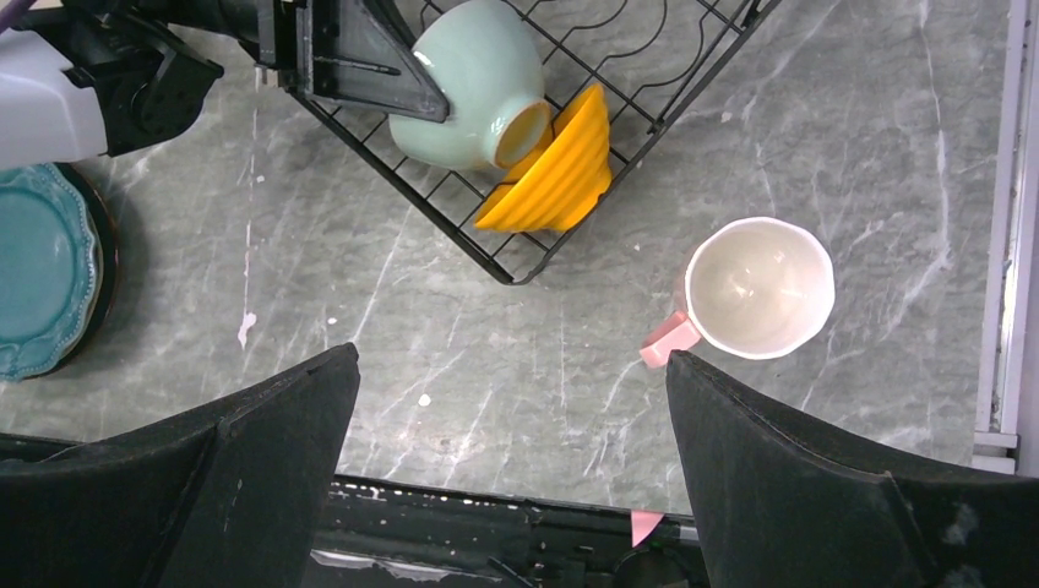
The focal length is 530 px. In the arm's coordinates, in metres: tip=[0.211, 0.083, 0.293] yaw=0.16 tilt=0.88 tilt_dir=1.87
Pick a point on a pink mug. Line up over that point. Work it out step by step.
Pink mug: at (755, 293)
Where the gripper would land: (583, 315)
Gap right in the picture ~ 0.112 m
Gap up in the picture ~ 0.017 m
Picture right, in the arm's axes = (cos(yaw), sin(yaw)) = (cos(0.16), sin(0.16)) = (0.987, 0.159)
Picture up, in the arm's axes = (-sin(yaw), cos(yaw)) = (-0.159, 0.987)
Move = gap right * picture right + gap up * picture up = 0.112 * (0.987, 0.159) + 0.017 * (-0.159, 0.987) = (0.108, 0.035) m
New position = tip + move = (0.211, 0.083) + (0.108, 0.035) = (0.319, 0.118) m
Distance to move = sqrt(0.108**2 + 0.035**2) = 0.114 m
Lined up before moving (within 0.02 m)? 0.114 >= 0.02, so no
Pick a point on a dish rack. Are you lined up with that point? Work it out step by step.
Dish rack: at (654, 82)
Where the gripper would land: (583, 315)
Gap right in the picture ~ 0.057 m
Gap up in the picture ~ 0.185 m
Picture right, in the arm's axes = (cos(yaw), sin(yaw)) = (cos(0.16), sin(0.16)) = (0.987, 0.159)
Picture up, in the arm's axes = (-sin(yaw), cos(yaw)) = (-0.159, 0.987)
Move = gap right * picture right + gap up * picture up = 0.057 * (0.987, 0.159) + 0.185 * (-0.159, 0.987) = (0.027, 0.192) m
New position = tip + move = (0.211, 0.083) + (0.027, 0.192) = (0.238, 0.275) m
Distance to move = sqrt(0.027**2 + 0.192**2) = 0.194 m
Lined up (within 0.02 m)? 0.194 >= 0.02, so no
